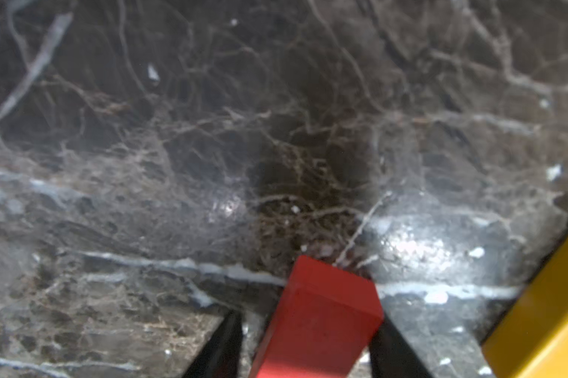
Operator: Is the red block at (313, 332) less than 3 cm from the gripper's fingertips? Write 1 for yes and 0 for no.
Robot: 1
